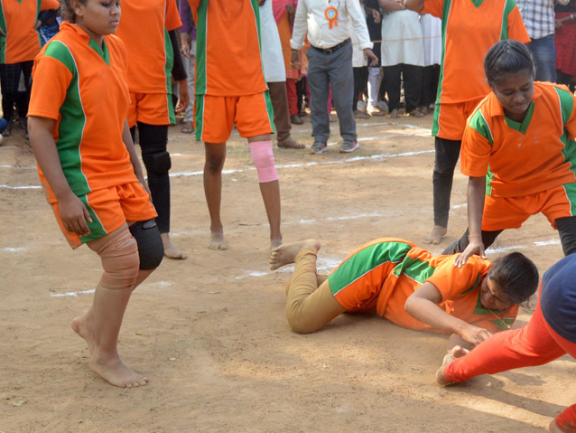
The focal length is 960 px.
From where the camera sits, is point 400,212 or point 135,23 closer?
point 135,23

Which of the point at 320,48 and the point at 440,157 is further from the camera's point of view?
the point at 320,48

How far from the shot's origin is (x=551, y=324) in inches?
140

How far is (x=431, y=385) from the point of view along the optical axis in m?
4.46

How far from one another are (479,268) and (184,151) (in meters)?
6.37

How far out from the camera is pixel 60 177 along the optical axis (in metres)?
4.16

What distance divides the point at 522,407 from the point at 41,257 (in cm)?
375

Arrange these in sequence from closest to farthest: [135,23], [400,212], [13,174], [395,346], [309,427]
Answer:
[309,427] < [395,346] < [135,23] < [400,212] < [13,174]

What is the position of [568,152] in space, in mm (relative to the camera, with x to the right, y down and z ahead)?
(1522, -348, 5162)

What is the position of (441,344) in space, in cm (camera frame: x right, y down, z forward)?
(80, 66, 492)

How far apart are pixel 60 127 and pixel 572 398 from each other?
2583mm

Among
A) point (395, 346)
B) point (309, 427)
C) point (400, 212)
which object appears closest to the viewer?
point (309, 427)

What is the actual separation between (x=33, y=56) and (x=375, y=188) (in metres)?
4.61

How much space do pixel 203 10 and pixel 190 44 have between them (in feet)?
20.4

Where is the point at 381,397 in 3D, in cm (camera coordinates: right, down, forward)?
(42, 82, 432)

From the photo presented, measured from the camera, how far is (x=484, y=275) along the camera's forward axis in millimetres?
4583

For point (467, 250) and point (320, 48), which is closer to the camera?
point (467, 250)

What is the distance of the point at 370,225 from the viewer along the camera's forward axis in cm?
733

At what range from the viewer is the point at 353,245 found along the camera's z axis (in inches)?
268

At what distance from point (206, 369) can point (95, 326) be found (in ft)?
1.89

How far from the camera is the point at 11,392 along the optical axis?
176 inches

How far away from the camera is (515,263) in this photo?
4296 mm

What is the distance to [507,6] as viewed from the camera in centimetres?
650
